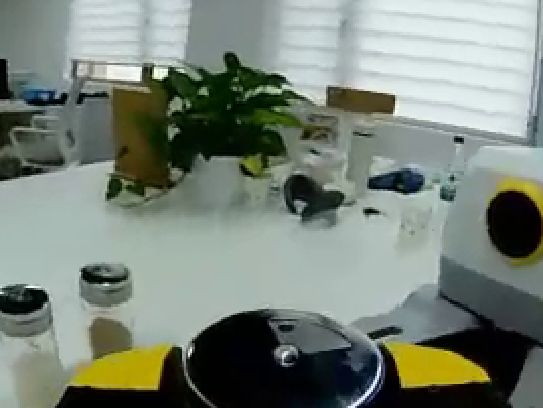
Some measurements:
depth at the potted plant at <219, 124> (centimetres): 95.1
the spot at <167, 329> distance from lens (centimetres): 52.6
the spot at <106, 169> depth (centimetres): 127.8
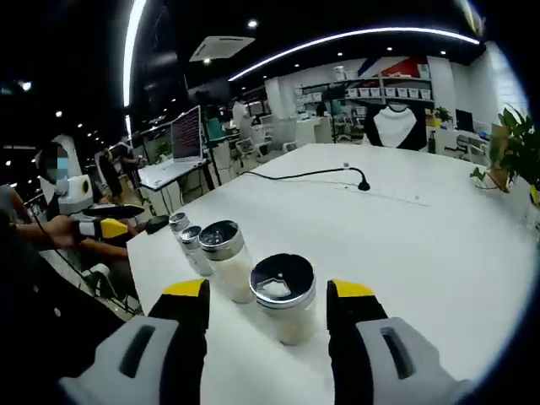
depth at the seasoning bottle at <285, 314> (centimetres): 12.3
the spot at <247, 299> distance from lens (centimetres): 23.7
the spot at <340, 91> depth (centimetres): 301.9
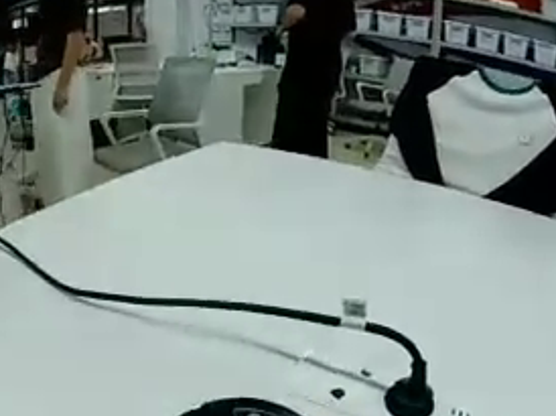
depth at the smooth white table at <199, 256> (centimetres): 46.7
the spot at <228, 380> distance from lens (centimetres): 29.5
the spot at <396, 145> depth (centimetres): 98.5
